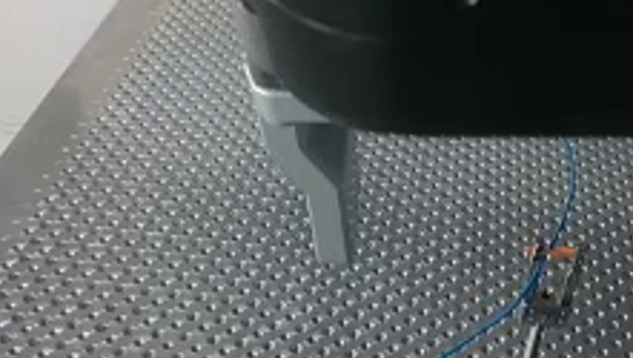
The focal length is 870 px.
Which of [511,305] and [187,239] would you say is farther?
[187,239]

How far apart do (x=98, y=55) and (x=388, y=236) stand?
397mm

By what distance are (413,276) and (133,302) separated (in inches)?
8.48

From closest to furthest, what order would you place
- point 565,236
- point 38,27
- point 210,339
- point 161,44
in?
point 210,339 < point 565,236 < point 161,44 < point 38,27

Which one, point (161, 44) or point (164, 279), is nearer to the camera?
point (164, 279)

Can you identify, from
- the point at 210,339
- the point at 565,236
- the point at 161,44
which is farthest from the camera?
the point at 161,44

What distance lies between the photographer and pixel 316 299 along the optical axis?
679 millimetres

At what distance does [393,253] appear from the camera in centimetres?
72.1

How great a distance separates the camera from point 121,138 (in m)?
0.839

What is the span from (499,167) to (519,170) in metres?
0.019

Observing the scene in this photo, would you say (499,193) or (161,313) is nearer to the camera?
(161,313)

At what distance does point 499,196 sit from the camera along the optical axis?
78.2 cm

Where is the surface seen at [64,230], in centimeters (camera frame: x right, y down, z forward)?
(-20.1, 4.2, 74.0)

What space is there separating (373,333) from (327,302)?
4.7cm

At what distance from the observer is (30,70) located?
186.0 cm

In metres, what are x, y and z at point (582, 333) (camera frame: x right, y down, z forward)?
(0.205, 0.120, 0.651)

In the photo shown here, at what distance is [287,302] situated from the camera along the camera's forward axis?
677 mm

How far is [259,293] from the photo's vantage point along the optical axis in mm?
684

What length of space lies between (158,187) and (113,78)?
0.613 ft

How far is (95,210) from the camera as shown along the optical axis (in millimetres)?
760

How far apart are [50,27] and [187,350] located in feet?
4.227

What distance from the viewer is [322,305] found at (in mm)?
675

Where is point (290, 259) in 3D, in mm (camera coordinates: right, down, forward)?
(-21, 65, 716)
